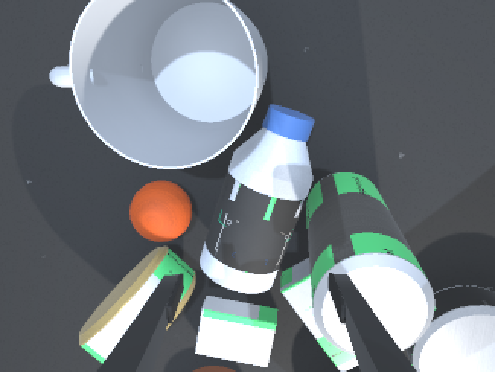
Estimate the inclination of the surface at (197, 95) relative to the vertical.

about 90 degrees

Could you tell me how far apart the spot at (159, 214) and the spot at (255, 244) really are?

about 6.6 cm

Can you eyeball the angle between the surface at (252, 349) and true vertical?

about 90 degrees

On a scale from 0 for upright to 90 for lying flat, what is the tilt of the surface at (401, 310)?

about 90 degrees

